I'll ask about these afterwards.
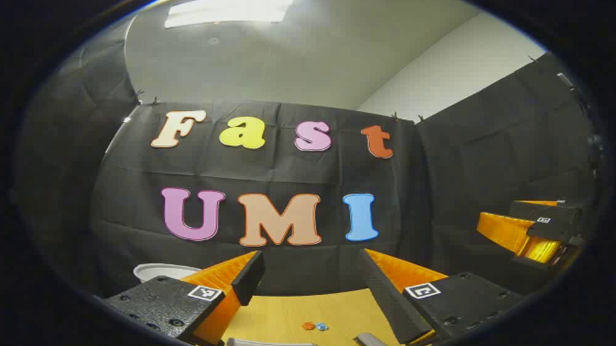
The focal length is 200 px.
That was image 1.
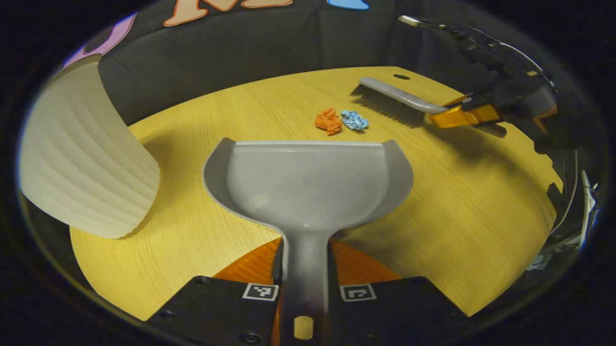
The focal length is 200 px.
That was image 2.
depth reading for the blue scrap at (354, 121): 12.1 inches
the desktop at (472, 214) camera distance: 7.2 inches
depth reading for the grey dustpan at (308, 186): 8.1 inches
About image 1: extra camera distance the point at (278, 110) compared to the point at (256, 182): 6.8 inches
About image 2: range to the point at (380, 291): 2.6 inches
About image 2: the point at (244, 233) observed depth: 7.4 inches
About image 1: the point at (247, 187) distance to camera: 33.3 inches
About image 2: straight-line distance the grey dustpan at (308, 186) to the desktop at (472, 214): 8.6 inches
